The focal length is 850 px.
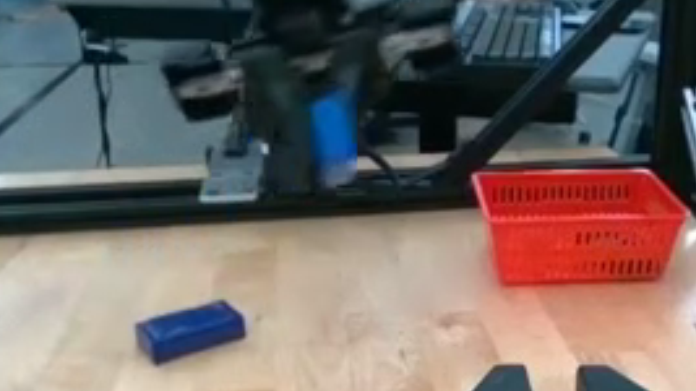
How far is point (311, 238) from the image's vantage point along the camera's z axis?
0.71 m

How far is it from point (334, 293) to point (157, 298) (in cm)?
12.5

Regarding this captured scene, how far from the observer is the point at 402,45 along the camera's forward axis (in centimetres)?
54.1

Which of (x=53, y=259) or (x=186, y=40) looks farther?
(x=186, y=40)

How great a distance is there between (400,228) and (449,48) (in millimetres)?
211

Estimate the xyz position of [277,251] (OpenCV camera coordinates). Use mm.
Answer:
(-54, 46, 691)

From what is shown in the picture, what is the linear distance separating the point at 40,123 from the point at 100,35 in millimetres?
2756

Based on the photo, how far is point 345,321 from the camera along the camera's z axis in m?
0.57

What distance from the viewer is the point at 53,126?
147.29 inches

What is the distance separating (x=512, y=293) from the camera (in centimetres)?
59.8

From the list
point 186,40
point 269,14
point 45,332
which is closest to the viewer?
point 269,14

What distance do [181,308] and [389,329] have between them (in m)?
0.15

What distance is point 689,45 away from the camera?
2.374 feet

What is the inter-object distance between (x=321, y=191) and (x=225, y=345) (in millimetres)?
242

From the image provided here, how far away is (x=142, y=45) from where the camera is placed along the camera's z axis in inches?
47.23

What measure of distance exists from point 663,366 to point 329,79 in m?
0.27

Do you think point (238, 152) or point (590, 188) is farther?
point (238, 152)

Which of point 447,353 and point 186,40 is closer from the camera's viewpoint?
point 447,353

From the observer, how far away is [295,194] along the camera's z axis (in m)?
0.76

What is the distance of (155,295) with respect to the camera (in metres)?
0.62

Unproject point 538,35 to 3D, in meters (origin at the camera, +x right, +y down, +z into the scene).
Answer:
(0.241, -0.202, 1.054)

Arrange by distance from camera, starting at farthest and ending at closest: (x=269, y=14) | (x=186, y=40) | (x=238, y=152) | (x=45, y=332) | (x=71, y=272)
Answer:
1. (x=186, y=40)
2. (x=238, y=152)
3. (x=71, y=272)
4. (x=45, y=332)
5. (x=269, y=14)

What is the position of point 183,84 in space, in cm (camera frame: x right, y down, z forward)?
(-9.9, -6.8, 54.9)
